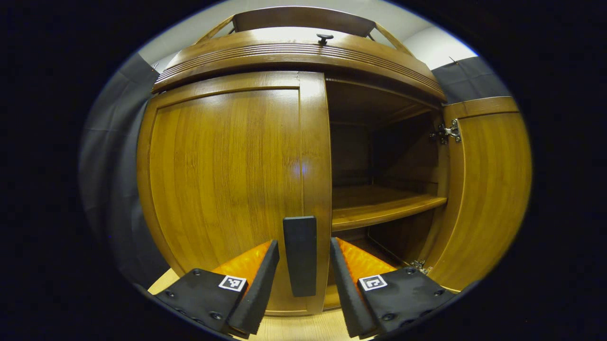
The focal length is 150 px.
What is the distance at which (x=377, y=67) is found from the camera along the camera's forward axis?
163mm

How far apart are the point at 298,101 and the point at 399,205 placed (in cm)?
27.1

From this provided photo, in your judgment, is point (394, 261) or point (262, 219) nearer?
point (262, 219)

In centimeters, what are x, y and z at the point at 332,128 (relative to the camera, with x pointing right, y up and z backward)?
(11.4, 19.0, -53.6)

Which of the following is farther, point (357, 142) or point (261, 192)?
point (357, 142)

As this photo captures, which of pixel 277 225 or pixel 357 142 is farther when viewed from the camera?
pixel 357 142

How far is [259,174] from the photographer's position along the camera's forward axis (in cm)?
16.2

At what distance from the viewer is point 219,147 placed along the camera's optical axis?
0.495ft

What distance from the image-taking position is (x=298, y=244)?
0.143 metres

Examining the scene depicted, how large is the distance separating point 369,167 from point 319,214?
0.503 metres

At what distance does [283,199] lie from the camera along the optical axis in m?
0.169

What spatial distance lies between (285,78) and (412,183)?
1.404ft

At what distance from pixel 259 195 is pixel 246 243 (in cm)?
7.6

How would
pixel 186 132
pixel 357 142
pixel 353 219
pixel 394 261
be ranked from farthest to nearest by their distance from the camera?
pixel 357 142, pixel 394 261, pixel 353 219, pixel 186 132

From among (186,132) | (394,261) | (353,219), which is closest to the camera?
(186,132)

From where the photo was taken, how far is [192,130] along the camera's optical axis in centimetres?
14.2

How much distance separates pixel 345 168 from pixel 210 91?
53.1cm

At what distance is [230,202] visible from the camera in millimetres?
159

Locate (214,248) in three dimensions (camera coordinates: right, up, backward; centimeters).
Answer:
(-12.1, -11.8, -15.9)

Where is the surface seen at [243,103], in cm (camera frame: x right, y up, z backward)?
(-6.9, 9.3, -15.0)

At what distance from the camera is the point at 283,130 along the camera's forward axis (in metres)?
0.162

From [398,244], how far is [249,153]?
0.557 meters

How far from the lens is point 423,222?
0.982 ft
